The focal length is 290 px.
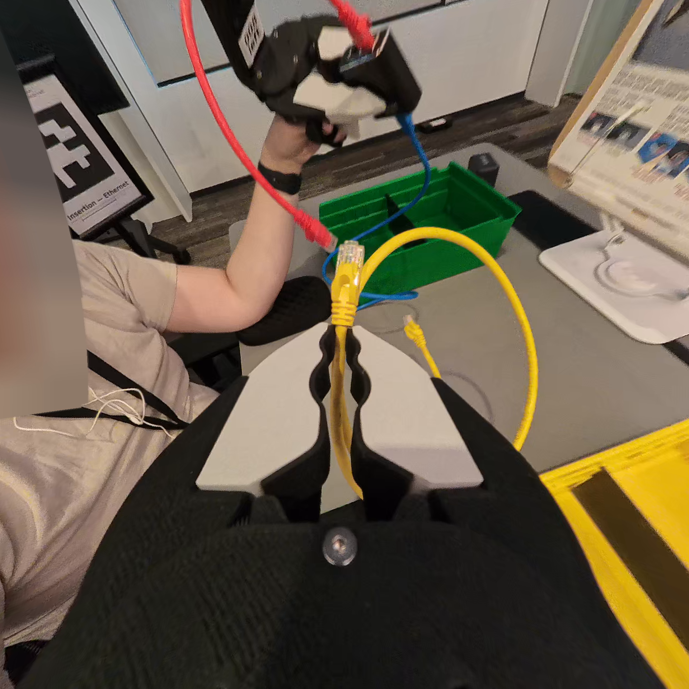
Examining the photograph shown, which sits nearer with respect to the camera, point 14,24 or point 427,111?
point 14,24

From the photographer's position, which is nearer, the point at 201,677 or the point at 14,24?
the point at 201,677

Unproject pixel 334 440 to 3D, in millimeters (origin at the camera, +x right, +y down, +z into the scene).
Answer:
(-5, 48, 146)

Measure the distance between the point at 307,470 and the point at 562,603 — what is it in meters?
0.050

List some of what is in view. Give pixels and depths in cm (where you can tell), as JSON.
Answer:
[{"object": "yellow cord", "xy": [340, 391]}, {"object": "grey table", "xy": [559, 373], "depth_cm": 39.3}]

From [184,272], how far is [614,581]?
2.056ft

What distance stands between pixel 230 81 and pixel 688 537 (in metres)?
3.086

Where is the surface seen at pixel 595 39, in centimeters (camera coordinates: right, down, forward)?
(208.9, -253.6, 240.2)

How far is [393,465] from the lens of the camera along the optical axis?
6.8cm

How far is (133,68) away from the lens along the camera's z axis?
1965mm

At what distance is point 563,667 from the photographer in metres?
0.038

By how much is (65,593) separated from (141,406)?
0.646 ft

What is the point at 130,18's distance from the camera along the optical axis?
72.62 inches

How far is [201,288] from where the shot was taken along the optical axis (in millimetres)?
454

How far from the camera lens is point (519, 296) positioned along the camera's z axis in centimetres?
47.9

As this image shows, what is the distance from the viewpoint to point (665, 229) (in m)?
0.322

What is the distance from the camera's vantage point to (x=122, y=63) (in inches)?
76.13
